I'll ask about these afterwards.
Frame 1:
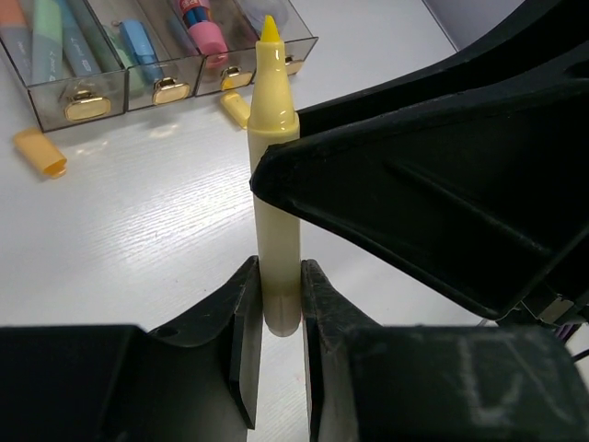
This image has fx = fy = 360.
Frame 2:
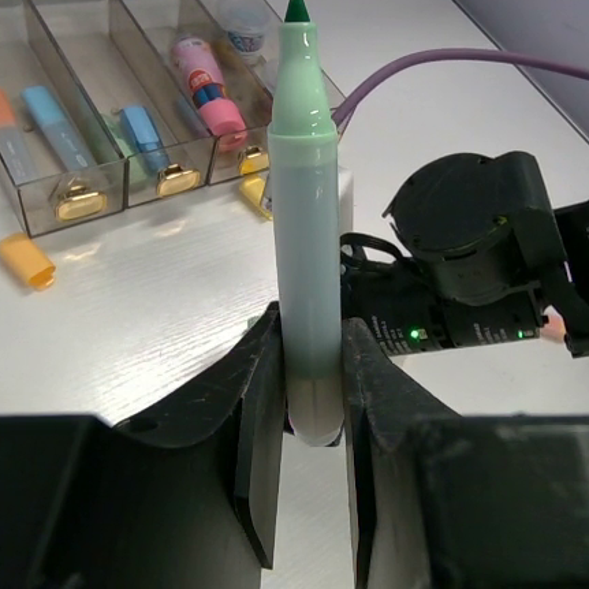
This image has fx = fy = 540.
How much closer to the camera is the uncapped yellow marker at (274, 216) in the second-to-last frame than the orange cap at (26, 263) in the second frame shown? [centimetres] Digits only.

28.0

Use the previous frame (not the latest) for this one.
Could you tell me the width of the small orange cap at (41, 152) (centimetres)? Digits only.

2.5

